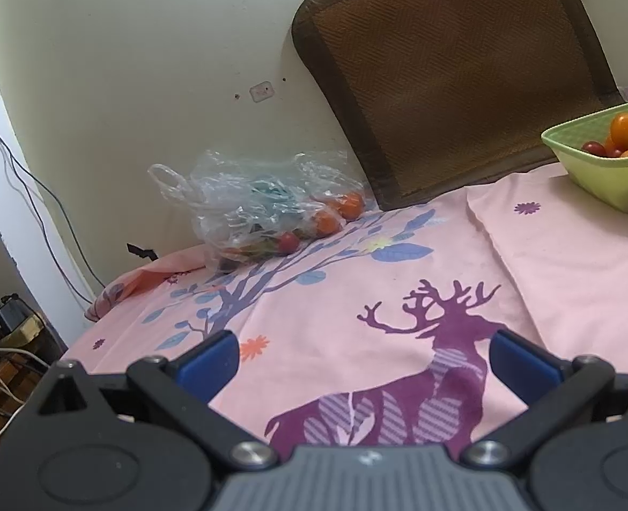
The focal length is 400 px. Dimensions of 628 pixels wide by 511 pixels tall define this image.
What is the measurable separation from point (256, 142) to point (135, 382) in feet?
1.716

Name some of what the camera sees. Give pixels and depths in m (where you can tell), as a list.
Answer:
- glossy orange fruit (624, 125): 0.256 m
- brown woven mat (457, 60): 0.438 m
- soft pink cotton sheet (601, 280): 0.199 m
- crinkled clear plastic bag (258, 207)

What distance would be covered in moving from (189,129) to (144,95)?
0.102 m

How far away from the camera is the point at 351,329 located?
0.289 m

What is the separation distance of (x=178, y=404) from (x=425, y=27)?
501 mm

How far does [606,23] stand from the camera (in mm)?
368

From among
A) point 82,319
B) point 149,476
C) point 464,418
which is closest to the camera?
point 149,476

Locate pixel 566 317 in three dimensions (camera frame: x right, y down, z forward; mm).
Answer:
(139, 36, 190)

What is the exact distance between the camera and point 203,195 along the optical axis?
0.553 m

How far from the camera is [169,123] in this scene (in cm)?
58.3

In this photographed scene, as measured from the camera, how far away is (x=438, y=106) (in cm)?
47.1

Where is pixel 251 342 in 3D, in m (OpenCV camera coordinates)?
(-0.055, 0.074, 0.337)

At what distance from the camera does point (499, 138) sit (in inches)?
18.30

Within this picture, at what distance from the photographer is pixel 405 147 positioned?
50.9 centimetres

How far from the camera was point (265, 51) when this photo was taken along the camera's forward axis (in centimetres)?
50.4

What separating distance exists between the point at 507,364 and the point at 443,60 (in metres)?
0.445

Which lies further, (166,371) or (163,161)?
(163,161)

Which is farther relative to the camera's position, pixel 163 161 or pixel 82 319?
pixel 82 319
